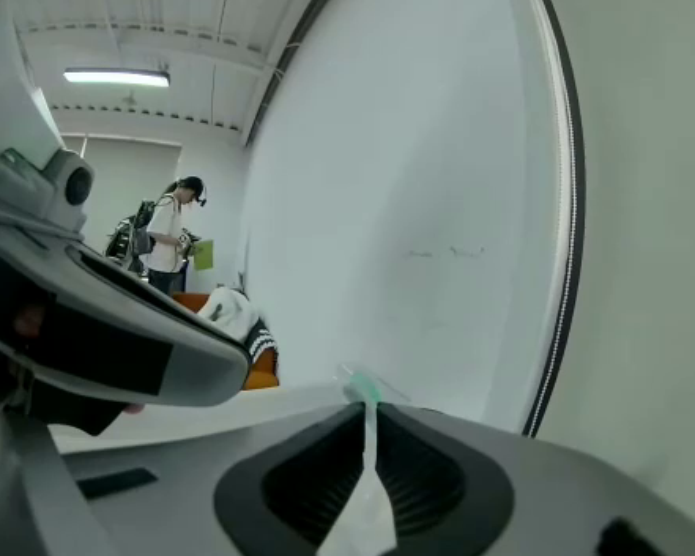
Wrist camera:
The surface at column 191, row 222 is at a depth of 334 centimeters.
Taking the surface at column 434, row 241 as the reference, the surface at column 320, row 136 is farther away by 43 centimeters.
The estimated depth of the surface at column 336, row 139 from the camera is 58 centimeters.
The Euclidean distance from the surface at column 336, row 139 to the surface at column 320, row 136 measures 16 centimeters.
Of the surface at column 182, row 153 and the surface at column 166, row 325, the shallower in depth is the surface at column 166, row 325.
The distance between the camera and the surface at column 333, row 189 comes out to 56 centimeters.
